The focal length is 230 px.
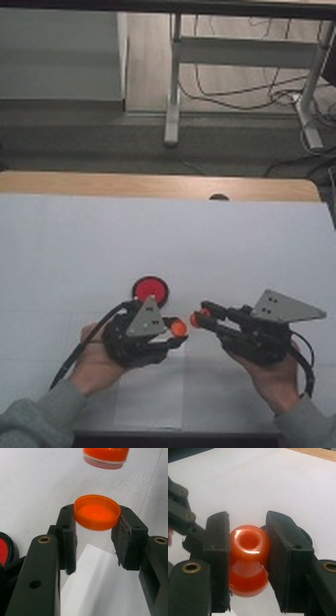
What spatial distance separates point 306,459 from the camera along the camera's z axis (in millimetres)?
486

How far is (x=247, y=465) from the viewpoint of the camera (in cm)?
48.1

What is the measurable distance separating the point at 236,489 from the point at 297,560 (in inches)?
13.25

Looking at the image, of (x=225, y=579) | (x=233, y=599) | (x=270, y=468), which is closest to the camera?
(x=225, y=579)

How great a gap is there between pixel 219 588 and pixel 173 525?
0.097 metres

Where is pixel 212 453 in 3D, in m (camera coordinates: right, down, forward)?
(-0.098, -0.191, 0.547)

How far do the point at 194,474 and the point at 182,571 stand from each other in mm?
428

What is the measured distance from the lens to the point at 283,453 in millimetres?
516

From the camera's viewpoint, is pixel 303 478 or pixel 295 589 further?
pixel 303 478

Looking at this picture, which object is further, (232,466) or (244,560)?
(232,466)

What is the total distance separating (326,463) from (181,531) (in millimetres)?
384

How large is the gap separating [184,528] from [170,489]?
0.031 m

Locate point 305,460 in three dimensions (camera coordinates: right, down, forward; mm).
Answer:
(110, -149, 483)

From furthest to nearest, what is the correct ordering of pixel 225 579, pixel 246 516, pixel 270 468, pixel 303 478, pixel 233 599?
pixel 270 468 → pixel 303 478 → pixel 246 516 → pixel 233 599 → pixel 225 579

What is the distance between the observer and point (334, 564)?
0.076 metres

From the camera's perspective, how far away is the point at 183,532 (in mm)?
161

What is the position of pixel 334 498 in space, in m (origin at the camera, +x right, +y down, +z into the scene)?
(0.122, -0.051, 0.357)

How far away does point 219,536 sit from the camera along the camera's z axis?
0.272ft

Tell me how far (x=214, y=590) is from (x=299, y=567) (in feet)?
0.096

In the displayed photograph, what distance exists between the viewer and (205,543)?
7.9 cm

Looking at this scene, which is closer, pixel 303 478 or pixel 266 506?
pixel 266 506

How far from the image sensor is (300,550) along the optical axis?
76 millimetres

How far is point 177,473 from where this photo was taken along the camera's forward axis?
47.3 centimetres
